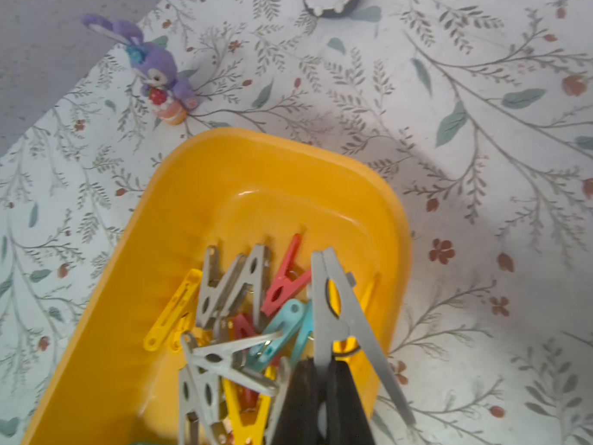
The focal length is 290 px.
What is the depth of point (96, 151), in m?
0.29
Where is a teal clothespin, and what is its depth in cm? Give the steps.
Location: (285, 322)
Edges: (252, 369), (301, 301)
Size in the image = √((301 − 252)² + (369 − 301)²) = 84 px
Physical size ≈ 4.8 cm
Distance from the camera = focal length × physical size ÷ size in the image = 290 × 4.8 ÷ 84 = 16.6 cm
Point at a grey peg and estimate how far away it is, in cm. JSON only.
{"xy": [213, 293], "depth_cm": 20.8}
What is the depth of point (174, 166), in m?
0.19
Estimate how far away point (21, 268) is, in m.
0.27
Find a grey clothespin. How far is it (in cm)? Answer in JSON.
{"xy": [251, 276], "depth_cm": 20.6}
